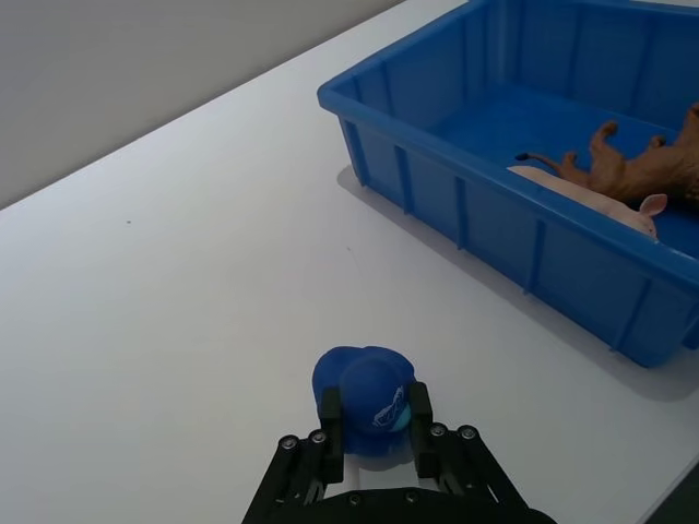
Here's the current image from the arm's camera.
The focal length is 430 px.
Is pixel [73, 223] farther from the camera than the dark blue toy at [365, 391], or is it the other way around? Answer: Pixel [73, 223].
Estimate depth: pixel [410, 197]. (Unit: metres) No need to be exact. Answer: 0.26m.
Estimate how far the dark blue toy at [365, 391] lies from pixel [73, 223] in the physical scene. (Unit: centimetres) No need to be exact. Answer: 32cm.
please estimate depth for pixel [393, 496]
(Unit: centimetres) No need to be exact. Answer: 12cm.
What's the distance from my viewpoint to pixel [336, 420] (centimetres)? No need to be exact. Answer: 16cm.
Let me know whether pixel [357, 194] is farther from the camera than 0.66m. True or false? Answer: False.
